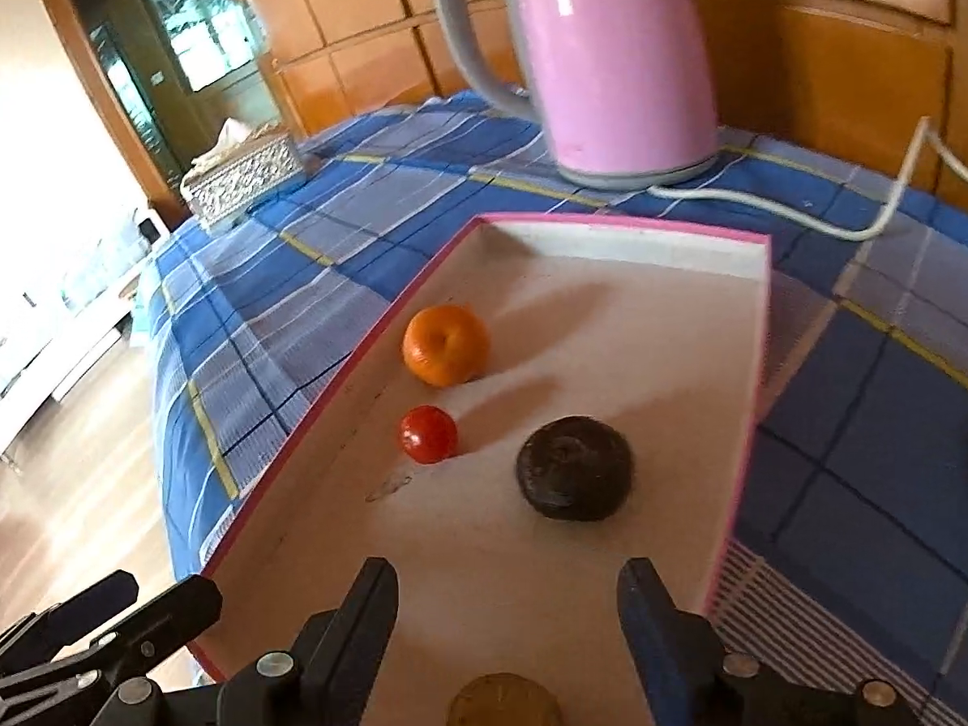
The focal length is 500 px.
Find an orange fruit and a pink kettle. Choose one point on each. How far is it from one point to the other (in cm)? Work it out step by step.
Orange fruit: at (447, 343), depth: about 22.9 cm
Pink kettle: at (615, 20), depth: about 24.1 cm
Offset across the image: about 25.4 cm
Depth offset = 24.1 - 22.9 = 1.2 cm
Straight-line distance = sqrt(offset across the image^2 + depth offset^2) = sqrt(25.4^2 + 1.2^2) = 25.4 cm
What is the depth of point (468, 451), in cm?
22.4
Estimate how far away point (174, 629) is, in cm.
12.4
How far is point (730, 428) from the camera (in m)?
0.195
